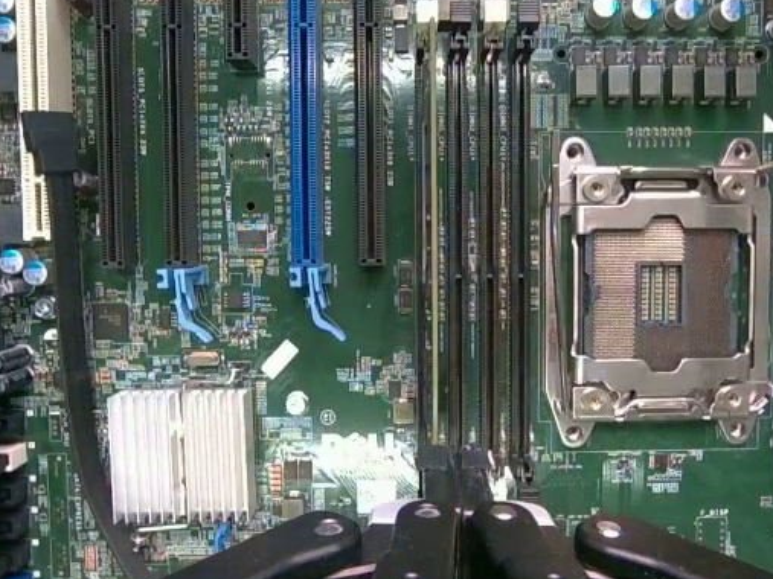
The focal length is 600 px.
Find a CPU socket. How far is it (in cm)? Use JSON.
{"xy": [659, 316], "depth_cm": 20.0}
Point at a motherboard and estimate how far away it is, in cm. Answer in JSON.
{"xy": [377, 267], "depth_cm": 19.9}
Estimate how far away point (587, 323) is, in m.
0.198
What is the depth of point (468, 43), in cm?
19.3
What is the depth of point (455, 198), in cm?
19.7
